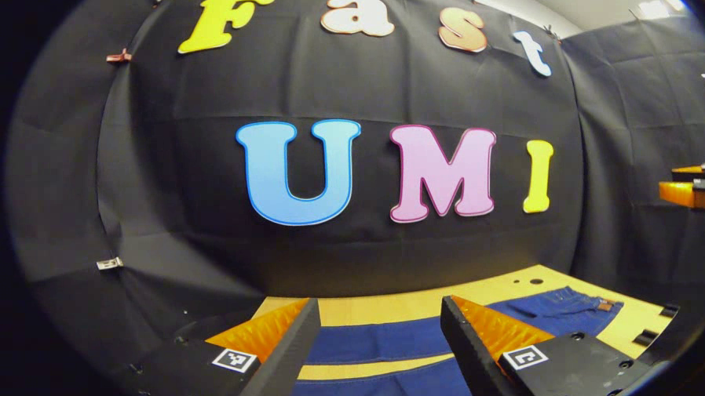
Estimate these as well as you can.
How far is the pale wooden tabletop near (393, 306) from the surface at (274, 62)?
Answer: 93.2cm.
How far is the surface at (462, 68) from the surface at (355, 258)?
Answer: 83.0cm.
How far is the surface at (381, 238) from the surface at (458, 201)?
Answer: 28.5cm.
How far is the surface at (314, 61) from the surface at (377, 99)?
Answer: 23.5cm.
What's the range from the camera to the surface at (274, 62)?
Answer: 61.2cm.
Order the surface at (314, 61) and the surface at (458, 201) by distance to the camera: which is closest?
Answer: The surface at (314, 61).
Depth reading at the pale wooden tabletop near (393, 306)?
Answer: 73.7cm.
